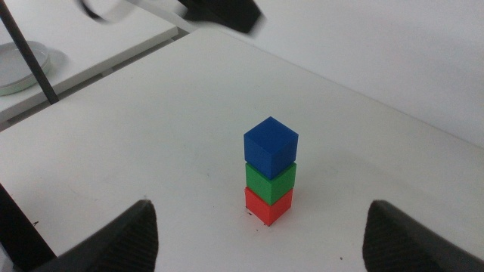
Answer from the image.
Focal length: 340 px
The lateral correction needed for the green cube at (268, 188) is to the right.
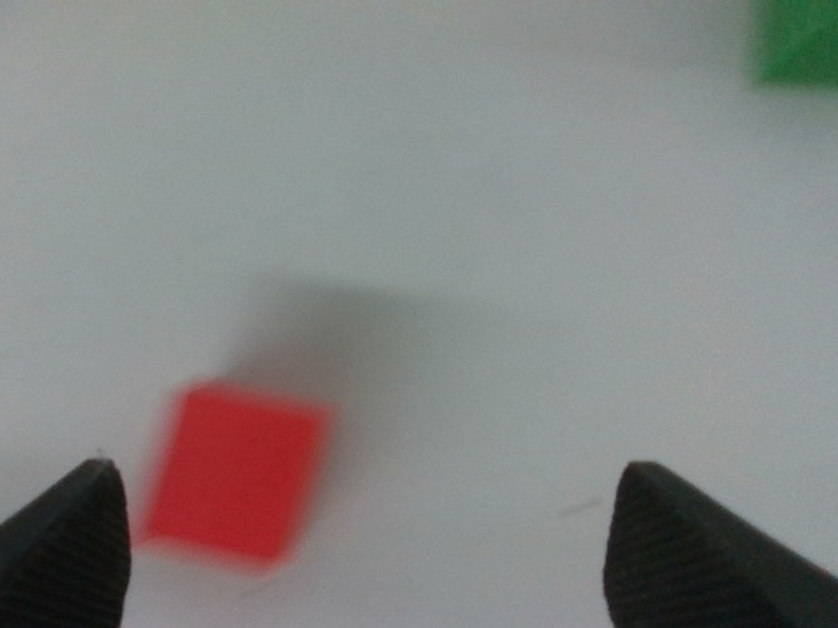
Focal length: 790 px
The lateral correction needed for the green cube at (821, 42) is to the right.
